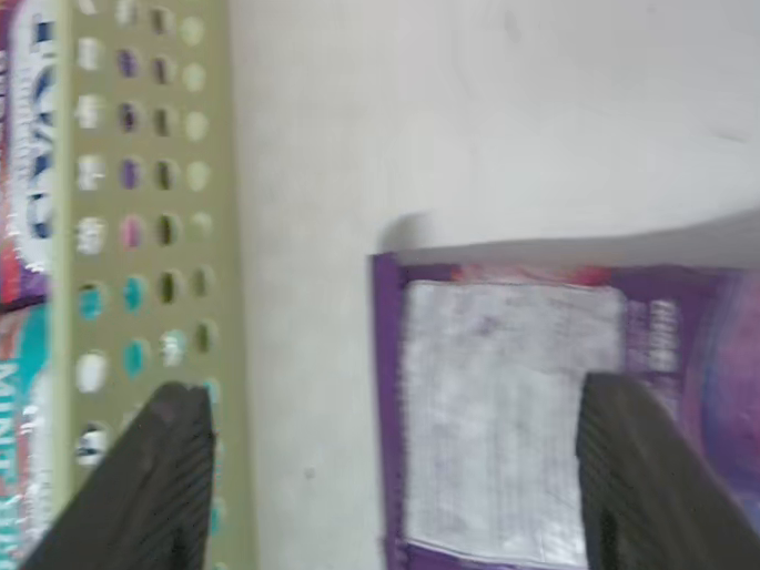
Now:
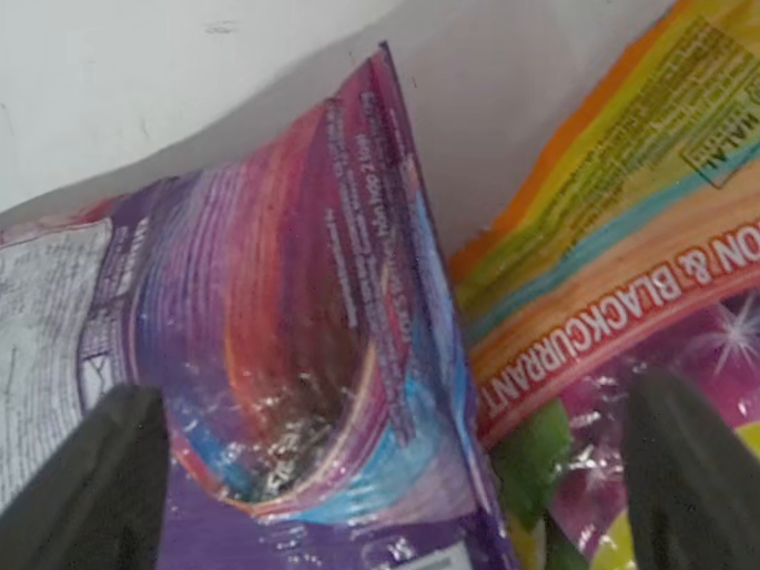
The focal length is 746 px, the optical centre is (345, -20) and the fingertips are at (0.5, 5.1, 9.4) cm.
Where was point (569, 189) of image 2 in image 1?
out of view
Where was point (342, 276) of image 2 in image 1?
out of view
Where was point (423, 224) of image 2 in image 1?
out of view
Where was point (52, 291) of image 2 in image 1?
[564, 343]
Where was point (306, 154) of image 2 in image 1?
out of view
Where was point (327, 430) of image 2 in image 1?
out of view
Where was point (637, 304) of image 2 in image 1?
out of view
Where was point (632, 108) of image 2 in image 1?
out of view
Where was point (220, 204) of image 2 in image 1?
out of view
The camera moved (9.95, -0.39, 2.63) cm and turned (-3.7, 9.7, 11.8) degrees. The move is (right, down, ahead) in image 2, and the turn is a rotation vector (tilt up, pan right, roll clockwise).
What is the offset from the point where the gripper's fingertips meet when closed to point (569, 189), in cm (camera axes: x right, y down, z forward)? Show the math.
Match in image 1: out of view, so can't triangulate
Depth by eye ≈ 14.0 cm
Right of the camera ≈ 4.2 cm
Down from the camera ≈ 3.6 cm
From the fingertips = (right, down, depth) - fingertips = (4.2, 3.6, 14.0) - (0.5, 5.1, 9.4) = (3.7, -1.5, 4.6) cm
If I closed now, would that point be between the fingertips? no
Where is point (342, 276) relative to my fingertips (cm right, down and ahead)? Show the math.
Match in image 1: out of view, so can't triangulate
Depth by eye ≈ 13.3 cm
Right of the camera ≈ -0.1 cm
Down from the camera ≈ 4.9 cm
From the fingertips = (right, down, depth) - fingertips = (-0.1, 4.9, 13.3) - (0.5, 5.1, 9.4) = (-0.6, -0.2, 3.9) cm
If I closed now, would that point be between the fingertips? no
